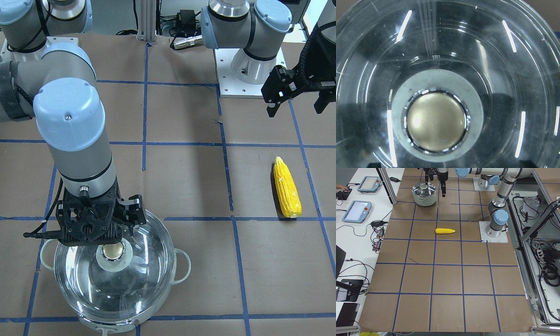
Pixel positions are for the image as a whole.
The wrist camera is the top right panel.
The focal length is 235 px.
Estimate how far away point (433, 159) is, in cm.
15.0
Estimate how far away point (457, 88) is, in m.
0.162
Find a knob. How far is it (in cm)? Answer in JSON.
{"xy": [436, 121], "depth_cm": 14.2}
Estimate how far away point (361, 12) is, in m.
0.200
